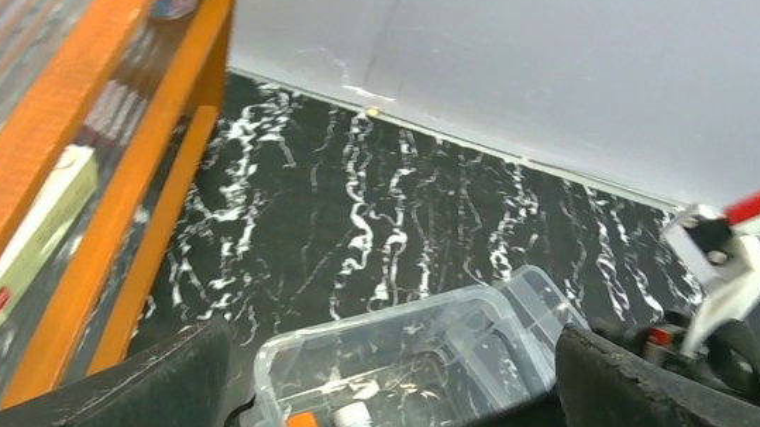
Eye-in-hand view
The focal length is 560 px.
Euclidean distance to the gripper's fingertips: which is larger, that of the orange cap near (299,423) or that of the box near (71,183)? Name the object.
Answer:
orange cap
If the robot moves its gripper to the left, does the gripper head away from the lid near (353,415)? Answer yes or no.
Answer:
no
Is the lid supposed to come closer to the camera or go farther from the camera to get to the box near (71,183)?
Answer:
closer
